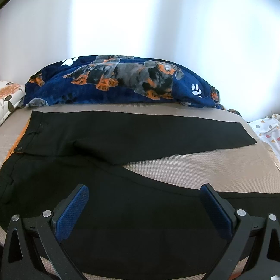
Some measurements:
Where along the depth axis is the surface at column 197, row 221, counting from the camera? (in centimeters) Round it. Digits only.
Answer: 19
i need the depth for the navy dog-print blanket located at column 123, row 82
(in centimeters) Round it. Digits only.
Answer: 41
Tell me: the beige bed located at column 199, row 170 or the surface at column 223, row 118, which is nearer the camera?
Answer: beige bed located at column 199, row 170
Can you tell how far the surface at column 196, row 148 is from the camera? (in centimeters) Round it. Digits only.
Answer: 33
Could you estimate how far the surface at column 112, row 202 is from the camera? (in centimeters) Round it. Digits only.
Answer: 21
